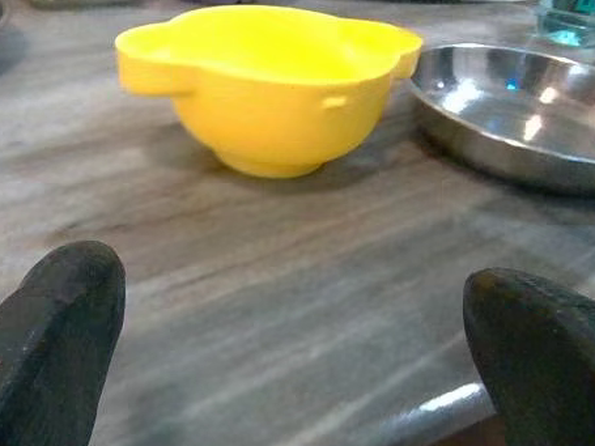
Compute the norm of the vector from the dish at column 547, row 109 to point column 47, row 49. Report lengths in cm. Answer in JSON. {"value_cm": 32.7}
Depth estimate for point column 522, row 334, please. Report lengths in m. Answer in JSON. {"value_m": 0.085}
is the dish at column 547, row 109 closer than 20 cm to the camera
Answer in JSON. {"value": false}
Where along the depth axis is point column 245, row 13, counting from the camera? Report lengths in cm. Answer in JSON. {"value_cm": 27.9}
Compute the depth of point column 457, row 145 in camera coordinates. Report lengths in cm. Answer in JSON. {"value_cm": 27.4}
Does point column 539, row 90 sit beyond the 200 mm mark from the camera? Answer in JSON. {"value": true}
